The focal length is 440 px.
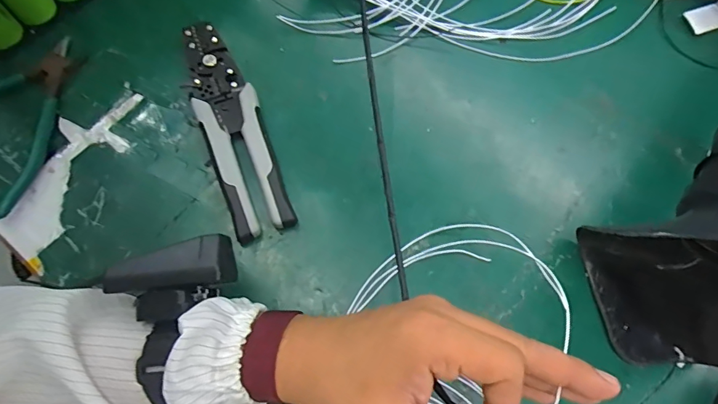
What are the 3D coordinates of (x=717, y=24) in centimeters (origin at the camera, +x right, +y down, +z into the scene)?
(34.6, -17.1, 42.6)

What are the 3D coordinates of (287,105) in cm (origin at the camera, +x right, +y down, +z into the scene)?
(-6.2, -8.3, 37.9)

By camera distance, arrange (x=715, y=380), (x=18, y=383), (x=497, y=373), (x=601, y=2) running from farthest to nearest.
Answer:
(x=601, y=2), (x=715, y=380), (x=18, y=383), (x=497, y=373)

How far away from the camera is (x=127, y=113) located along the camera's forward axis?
14.78 inches

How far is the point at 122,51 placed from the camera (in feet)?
1.246

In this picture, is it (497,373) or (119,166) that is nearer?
(497,373)

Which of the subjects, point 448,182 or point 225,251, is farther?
point 448,182

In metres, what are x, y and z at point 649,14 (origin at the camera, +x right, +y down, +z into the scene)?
(0.283, -0.183, 0.431)

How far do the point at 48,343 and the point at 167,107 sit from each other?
209mm

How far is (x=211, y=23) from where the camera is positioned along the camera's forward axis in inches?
15.48

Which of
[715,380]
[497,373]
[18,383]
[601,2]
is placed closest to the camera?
[497,373]

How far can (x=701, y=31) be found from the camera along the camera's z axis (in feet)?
1.383

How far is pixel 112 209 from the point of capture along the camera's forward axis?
0.336m

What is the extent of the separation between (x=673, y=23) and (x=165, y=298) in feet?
1.649

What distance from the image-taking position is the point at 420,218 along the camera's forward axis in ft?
1.155

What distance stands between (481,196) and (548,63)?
150mm

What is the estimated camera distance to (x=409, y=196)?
350mm

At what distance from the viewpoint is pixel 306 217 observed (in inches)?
13.70

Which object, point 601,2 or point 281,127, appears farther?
point 601,2

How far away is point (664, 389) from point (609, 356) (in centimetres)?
4.4

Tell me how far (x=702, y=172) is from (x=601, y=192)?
0.253ft

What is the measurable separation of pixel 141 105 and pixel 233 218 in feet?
0.459

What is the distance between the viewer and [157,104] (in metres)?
0.382
